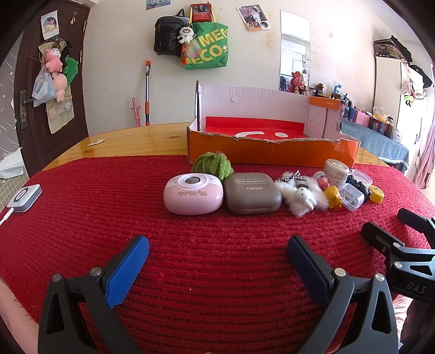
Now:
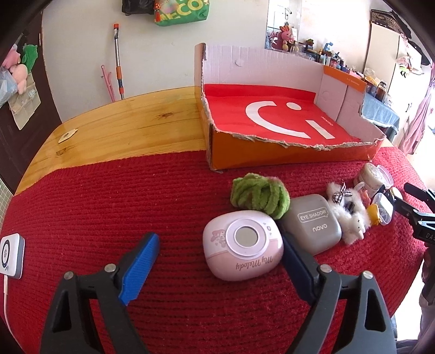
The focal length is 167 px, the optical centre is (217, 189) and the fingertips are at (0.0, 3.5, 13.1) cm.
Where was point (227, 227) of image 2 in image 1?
[181, 176]
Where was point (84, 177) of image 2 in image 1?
[103, 162]
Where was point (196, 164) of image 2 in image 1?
[181, 160]
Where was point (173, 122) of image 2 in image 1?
[177, 141]
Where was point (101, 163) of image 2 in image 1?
[117, 157]
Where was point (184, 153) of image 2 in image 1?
[175, 155]
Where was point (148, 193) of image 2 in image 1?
[143, 171]
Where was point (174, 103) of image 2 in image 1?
[183, 130]
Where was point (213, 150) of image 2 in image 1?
[189, 147]
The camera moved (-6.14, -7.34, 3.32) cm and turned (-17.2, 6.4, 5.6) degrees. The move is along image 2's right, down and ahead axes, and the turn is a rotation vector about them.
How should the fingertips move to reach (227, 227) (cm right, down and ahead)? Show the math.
Match in image 1: (181, 176)
Lens distortion: small
With the camera's turn undone = (181, 176) rotated by (17.2, -6.4, -5.6) degrees = (154, 126)
Parallax in y = 126 - 227 = -101 px
Pixels from centre = 126 - 189 = -63 px
Depth = (focal length * move down - pixels from centre * move ahead) / parallax = (167 * (-7.34) - (-63) * 3.32) / (-101) = (-1225.78 - (-209.16)) / (-101) = -1016.62 / (-101) = 10.1 cm
Right of the camera = (x - centre x) * depth / focal length = (227 - 217) * 10.1 / 167 = 0.6 cm
Down from the camera = (y - centre y) * depth / focal length = (227 - 189) * 10.1 / 167 = 2.3 cm
From the fingertips = (right, down, depth) - fingertips = (0.6, 2.3, 10.1) - (0.0, 3.5, 13.1) = (0.6, -1.2, -3.0) cm
Is that point where the fingertips would close? no
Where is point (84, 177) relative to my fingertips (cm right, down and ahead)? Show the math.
Match in image 1: (103, 162)
Lens distortion: significant, but it mostly cancels in the depth
With the camera's turn undone = (103, 162) rotated by (17.2, -6.4, -5.6) degrees = (55, 116)
Parallax in y = 116 - 177 = -61 px
Pixels from centre = 116 - 189 = -73 px
Depth = (focal length * move down - pixels from centre * move ahead) / parallax = (167 * (-7.34) - (-73) * 3.32) / (-61) = (-1225.78 - (-242.36)) / (-61) = -983.42 / (-61) = 16.1 cm
Right of the camera ~ -16.8 cm
Down from the camera ~ -1.4 cm
From the fingertips = (right, down, depth) - fingertips = (-16.8, -1.4, 16.1) - (0.0, 3.5, 13.1) = (-16.8, -4.9, 3.0) cm
Is that point where the fingertips would close? no
